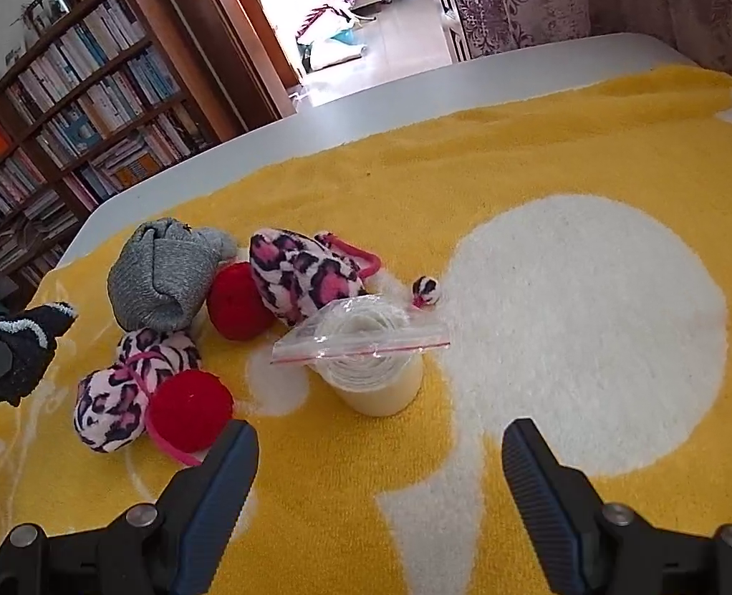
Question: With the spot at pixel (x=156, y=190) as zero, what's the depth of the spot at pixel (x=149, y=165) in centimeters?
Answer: 107.6 cm behind.

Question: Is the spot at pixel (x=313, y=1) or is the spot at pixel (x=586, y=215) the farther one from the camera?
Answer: That's the spot at pixel (x=313, y=1).

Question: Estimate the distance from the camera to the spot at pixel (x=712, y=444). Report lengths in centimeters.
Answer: 11.5 cm from the camera.

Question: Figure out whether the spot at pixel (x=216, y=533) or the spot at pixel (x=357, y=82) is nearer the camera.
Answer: The spot at pixel (x=216, y=533) is closest.

